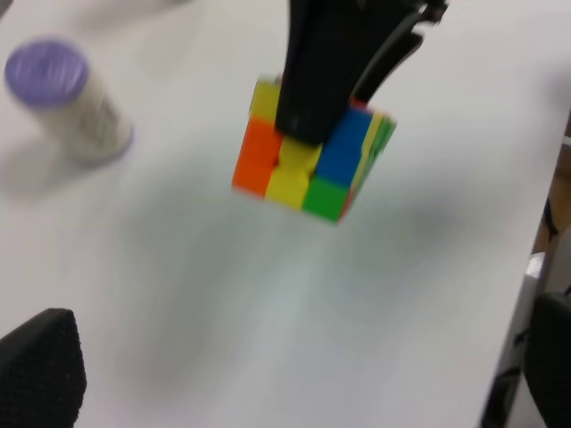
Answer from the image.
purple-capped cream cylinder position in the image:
(x=67, y=99)
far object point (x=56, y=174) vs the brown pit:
No brown pit visible.
